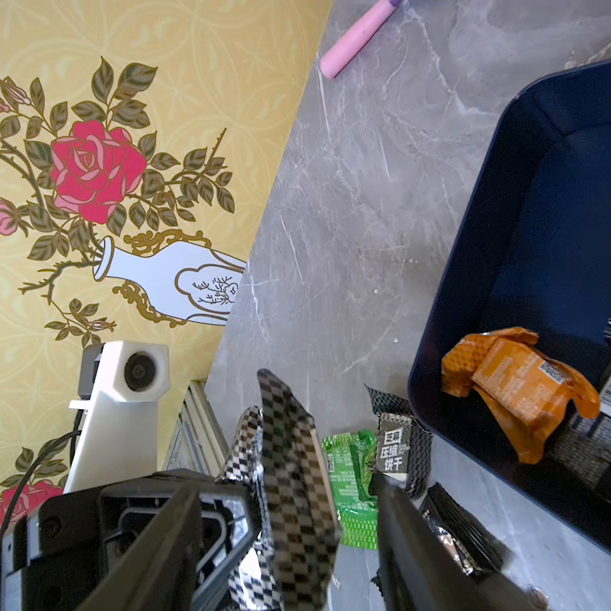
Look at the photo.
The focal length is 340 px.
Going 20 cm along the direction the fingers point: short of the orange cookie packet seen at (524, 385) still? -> no
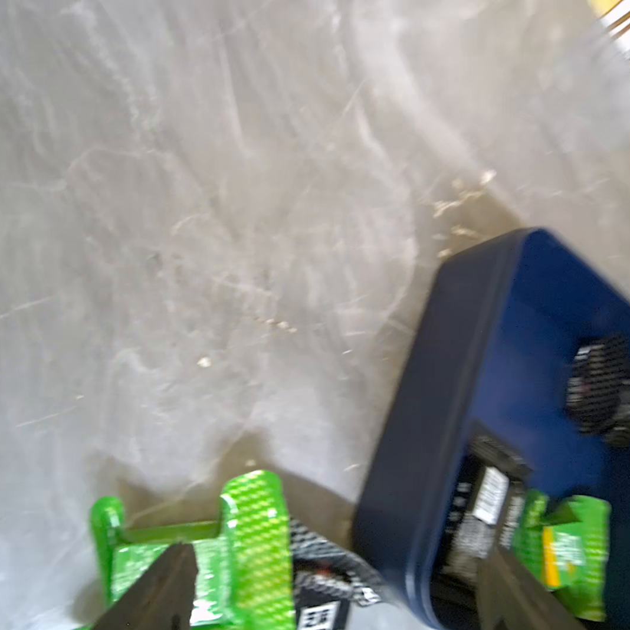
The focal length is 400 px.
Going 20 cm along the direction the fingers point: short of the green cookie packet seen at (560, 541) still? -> no
